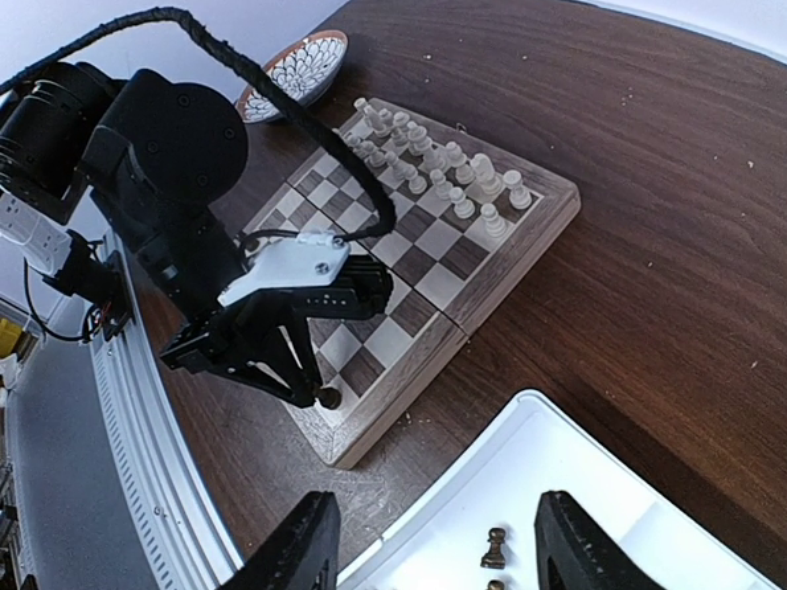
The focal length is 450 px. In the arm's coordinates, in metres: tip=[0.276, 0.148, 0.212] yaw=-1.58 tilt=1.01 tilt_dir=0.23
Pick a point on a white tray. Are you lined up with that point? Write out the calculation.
White tray: at (533, 451)
Going straight down, the gripper lands at: (552, 517)
Gap right in the image ~ -0.009 m
Gap up in the image ~ 0.045 m
Image right, in the arm's axes = (cos(yaw), sin(yaw)) = (cos(-1.58), sin(-1.58)) = (-0.009, -1.000)
Image up, in the arm's axes = (-sin(yaw), cos(yaw)) = (1.000, -0.009)
Move = gap right * image right + gap up * image up = -0.009 * (-0.009, -1.000) + 0.045 * (1.000, -0.009) = (0.045, 0.009) m
New position = tip + move = (0.276, 0.148) + (0.045, 0.009) = (0.321, 0.157) m
Distance to move = sqrt(0.045**2 + 0.009**2) = 0.046 m
Lined up (within 0.02 m)? 0.046 >= 0.02, so no
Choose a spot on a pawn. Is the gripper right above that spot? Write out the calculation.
Pawn: at (521, 200)
Going straight down, the gripper lands at: (552, 517)
Gap right in the image ~ 0.010 m (measured parallel to the ground, though from here the point appears left of the landing spot)
Gap up in the image ~ 0.225 m
Image right, in the arm's axes = (cos(yaw), sin(yaw)) = (cos(-1.58), sin(-1.58)) = (-0.009, -1.000)
Image up, in the arm's axes = (-sin(yaw), cos(yaw)) = (1.000, -0.009)
Move = gap right * image right + gap up * image up = 0.010 * (-0.009, -1.000) + 0.225 * (1.000, -0.009) = (0.225, -0.012) m
New position = tip + move = (0.276, 0.148) + (0.225, -0.012) = (0.501, 0.136) m
Distance to move = sqrt(0.225**2 + (-0.012)**2) = 0.225 m
Lined up (within 0.02 m)? 0.225 >= 0.02, so no
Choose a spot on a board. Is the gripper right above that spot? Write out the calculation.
Board: at (454, 273)
Going straight down, the gripper lands at: (552, 517)
Gap right in the image ~ -0.051 m
Gap up in the image ~ 0.180 m
Image right, in the arm's axes = (cos(yaw), sin(yaw)) = (cos(-1.58), sin(-1.58)) = (-0.009, -1.000)
Image up, in the arm's axes = (-sin(yaw), cos(yaw)) = (1.000, -0.009)
Move = gap right * image right + gap up * image up = -0.051 * (-0.009, -1.000) + 0.180 * (1.000, -0.009) = (0.180, 0.049) m
New position = tip + move = (0.276, 0.148) + (0.180, 0.049) = (0.456, 0.197) m
Distance to move = sqrt(0.180**2 + 0.049**2) = 0.187 m
Lined up (within 0.02 m)? 0.187 >= 0.02, so no
